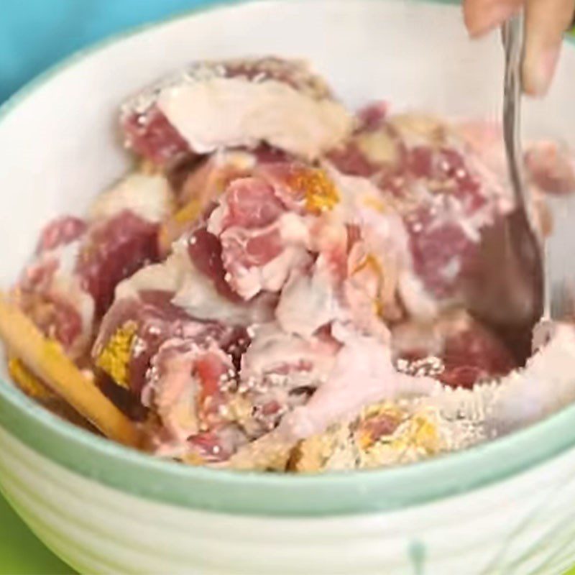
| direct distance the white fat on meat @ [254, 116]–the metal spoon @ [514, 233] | 3.8 in |
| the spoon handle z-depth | 31.3 in |
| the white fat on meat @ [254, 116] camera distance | 31.7 in |
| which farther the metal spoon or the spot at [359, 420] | the metal spoon |
